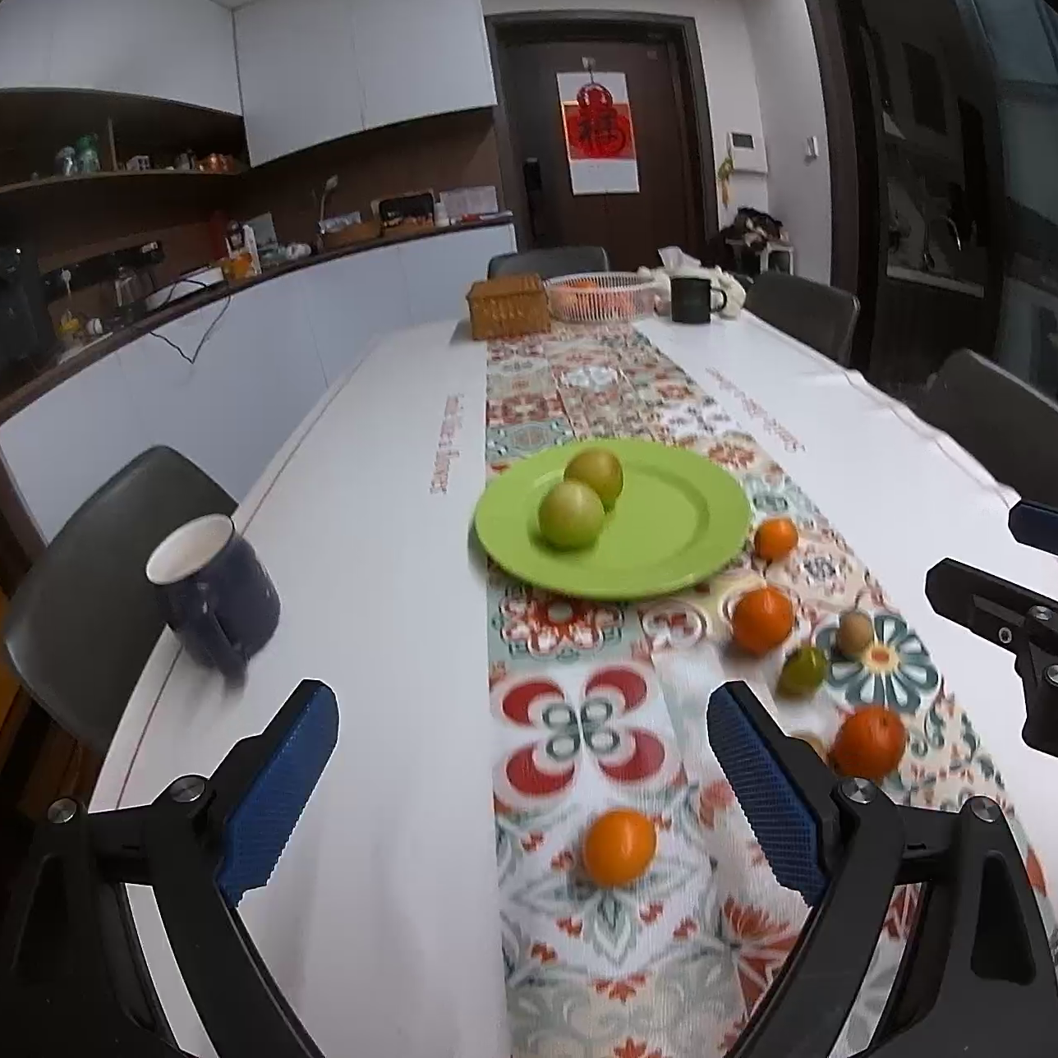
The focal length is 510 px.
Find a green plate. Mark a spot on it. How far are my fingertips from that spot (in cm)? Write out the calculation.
Where the fingertips would meet: pixel (521, 680), depth ≈ 13.1 cm
Green plate: pixel (681, 518), depth ≈ 39.2 cm
Ahead = object depth − fingertip depth = 39.2 − 13.1 = 26.1 cm
Right of the fingertips ≈ 12.8 cm
Down from the fingertips ≈ -5.9 cm
Straight-line distance = √(ahead² + right² + down²) = √(26.1² + 12.8² + (-5.9)²) = 29.7 cm
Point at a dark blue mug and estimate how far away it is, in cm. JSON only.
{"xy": [220, 600], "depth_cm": 29.8}
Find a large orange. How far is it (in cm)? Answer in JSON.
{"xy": [867, 748], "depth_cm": 18.9}
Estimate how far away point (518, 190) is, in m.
1.81
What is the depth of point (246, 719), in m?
0.29
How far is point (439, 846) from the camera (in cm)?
21.5
